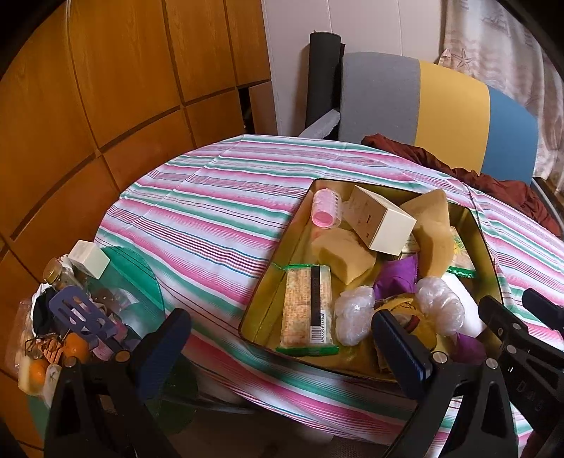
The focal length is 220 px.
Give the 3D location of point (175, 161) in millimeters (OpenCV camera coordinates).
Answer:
(-340, -274, 606)

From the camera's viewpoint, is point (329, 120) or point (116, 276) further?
point (329, 120)

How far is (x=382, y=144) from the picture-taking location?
0.511 m

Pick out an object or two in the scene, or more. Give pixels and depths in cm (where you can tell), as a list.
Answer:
- jar [58,275]
- green basket [138,282]: 29.3 cm
- pink hair roller [326,211]: 30.7 cm
- gold metal tray [282,261]: 25.4 cm
- small cream box [90,259]

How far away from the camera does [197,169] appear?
0.534 m

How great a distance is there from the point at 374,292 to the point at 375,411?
0.131m

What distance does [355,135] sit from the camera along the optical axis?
908 mm

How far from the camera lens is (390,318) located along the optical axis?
0.303 feet

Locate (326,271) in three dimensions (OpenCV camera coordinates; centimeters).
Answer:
(5.4, 2.9, 24.3)

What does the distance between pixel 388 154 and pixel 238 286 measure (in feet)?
1.573

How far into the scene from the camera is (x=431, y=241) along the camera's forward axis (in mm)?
208

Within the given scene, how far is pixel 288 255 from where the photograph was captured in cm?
27.3

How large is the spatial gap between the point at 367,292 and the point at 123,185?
2.389 feet

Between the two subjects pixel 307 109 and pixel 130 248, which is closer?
pixel 130 248

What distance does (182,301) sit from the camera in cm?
26.1

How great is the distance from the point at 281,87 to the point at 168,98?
0.858 m

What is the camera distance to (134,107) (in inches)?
18.65

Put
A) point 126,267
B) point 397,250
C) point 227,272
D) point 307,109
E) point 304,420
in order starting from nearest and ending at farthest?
point 304,420 < point 397,250 < point 227,272 < point 126,267 < point 307,109
